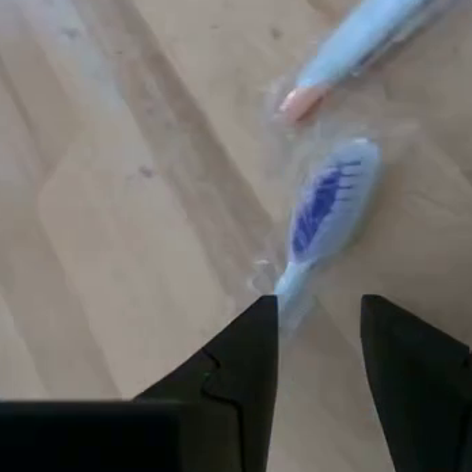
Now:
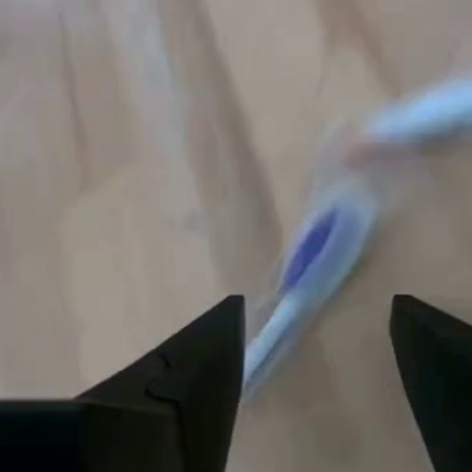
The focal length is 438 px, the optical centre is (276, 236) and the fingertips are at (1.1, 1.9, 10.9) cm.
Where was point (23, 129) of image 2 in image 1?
out of view
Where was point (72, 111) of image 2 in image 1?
[15, 101]
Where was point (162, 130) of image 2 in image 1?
[97, 92]
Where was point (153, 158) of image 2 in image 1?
[98, 121]
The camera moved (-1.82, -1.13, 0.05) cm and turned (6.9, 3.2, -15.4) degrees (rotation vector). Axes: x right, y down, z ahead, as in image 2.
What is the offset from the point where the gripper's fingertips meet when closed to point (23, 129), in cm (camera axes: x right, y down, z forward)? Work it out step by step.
Same point in image 1: out of view, so can't triangulate
Estimated depth ≈ 20.4 cm
Right of the camera = (x - centre x) * depth / focal length = (23 - 276) * 20.4 / 438 = -11.8 cm
Down from the camera = (y - centre y) * depth / focal length = (129 - 236) * 20.4 / 438 = -5.0 cm
From the fingertips = (right, down, depth) - fingertips = (-11.8, -5.0, 20.4) - (1.1, 1.9, 10.9) = (-12.9, -6.9, 9.5) cm
Would closing now pinch that exact spot? no
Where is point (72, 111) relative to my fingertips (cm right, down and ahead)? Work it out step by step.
Same point in image 1: (15, 101)
Lens distortion: small
Corrected for the turn = (15, 101) rotated by (-6.9, -3.2, 15.4) degrees = (31, 87)
Shift in x = 31 - 72 = -41 px
Pixels from centre = 31 - 276 = -245 px
Depth = (focal length * move right - pixels from centre * move ahead) / shift = (438 * (-1.82) - (-245) * 0.05) / (-41) = (-797.16 - (-12.25)) / (-41) = -784.91 / (-41) = 19.1 cm
Right of the camera = (x - centre x) * depth / focal length = (72 - 276) * 19.1 / 438 = -8.9 cm
Down from the camera = (y - centre y) * depth / focal length = (111 - 236) * 19.1 / 438 = -5.5 cm
From the fingertips = (right, down, depth) - fingertips = (-8.9, -5.5, 19.1) - (1.1, 1.9, 10.9) = (-10.0, -7.4, 8.2) cm
Would closing now pinch that exact spot? no
